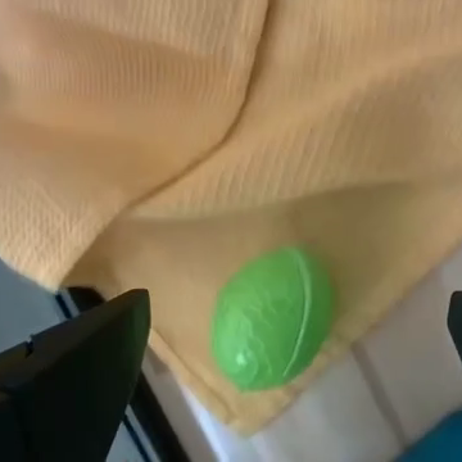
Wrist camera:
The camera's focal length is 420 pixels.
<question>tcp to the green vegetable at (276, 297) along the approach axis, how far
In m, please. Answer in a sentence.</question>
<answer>Along the tool axis, the green vegetable at (276, 297) sits beyond the tool tip by 0.043 m.</answer>
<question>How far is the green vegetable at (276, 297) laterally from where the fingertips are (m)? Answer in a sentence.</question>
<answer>The left/right gap between the gripper fingers and the green vegetable at (276, 297) measures 0.006 m left.</answer>
